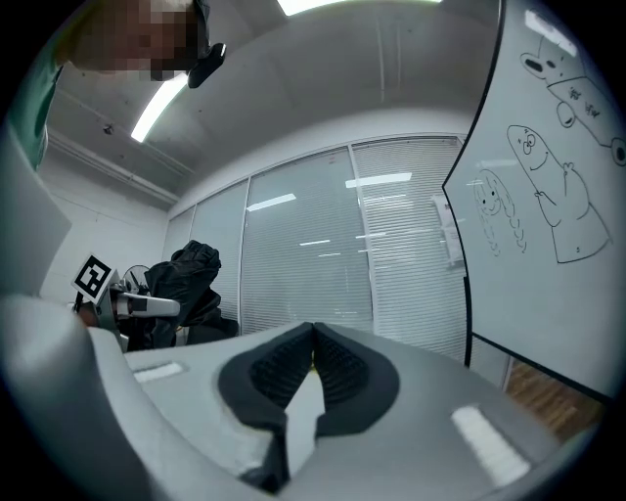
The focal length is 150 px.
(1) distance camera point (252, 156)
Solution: 5 ft
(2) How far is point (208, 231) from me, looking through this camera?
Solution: 5 ft
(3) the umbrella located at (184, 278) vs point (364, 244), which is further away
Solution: Point (364, 244)
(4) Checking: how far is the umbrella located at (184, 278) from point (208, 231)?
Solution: 6 ft
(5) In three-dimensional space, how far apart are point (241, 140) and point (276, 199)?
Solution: 5 ft
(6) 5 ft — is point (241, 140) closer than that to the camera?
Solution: No
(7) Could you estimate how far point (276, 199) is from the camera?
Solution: 4 ft
